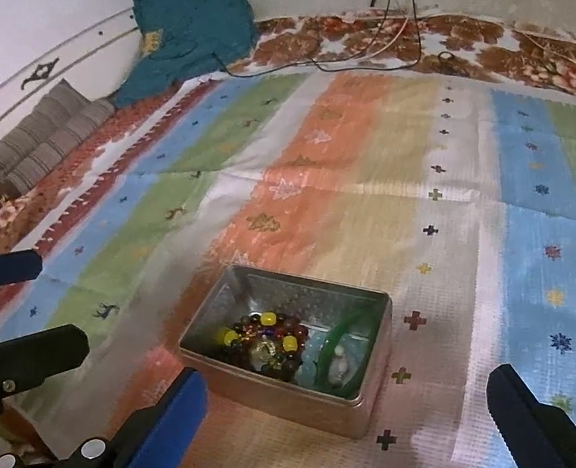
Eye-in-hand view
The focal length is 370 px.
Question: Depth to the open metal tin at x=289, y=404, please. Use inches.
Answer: Approximately 9.0 inches

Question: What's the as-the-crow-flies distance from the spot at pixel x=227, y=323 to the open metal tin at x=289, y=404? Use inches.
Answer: Approximately 4.2 inches

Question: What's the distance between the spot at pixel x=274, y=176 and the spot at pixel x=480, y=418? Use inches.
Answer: Approximately 15.2 inches

